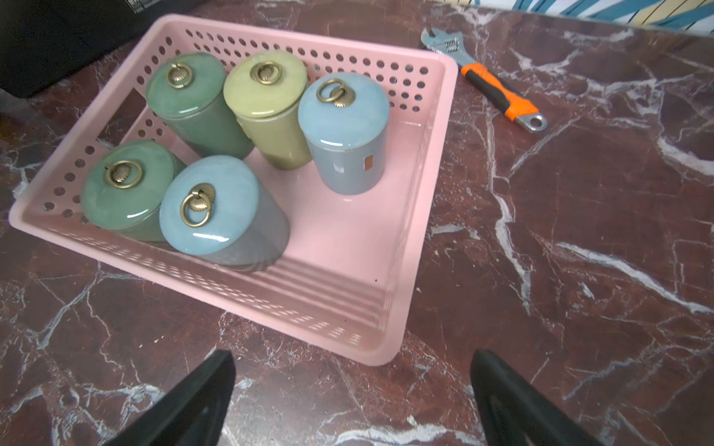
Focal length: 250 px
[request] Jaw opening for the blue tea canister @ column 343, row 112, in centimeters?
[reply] Around 7.2 centimeters across.
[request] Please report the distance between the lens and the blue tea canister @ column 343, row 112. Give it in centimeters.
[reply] 20.7 centimeters, roughly.
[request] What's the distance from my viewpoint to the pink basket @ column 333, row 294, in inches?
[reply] Its depth is about 9.8 inches.
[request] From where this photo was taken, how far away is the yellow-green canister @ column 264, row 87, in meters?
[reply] Roughly 0.222 meters from the viewpoint.
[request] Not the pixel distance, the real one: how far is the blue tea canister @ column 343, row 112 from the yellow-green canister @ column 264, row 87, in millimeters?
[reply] Looks like 77 millimeters.
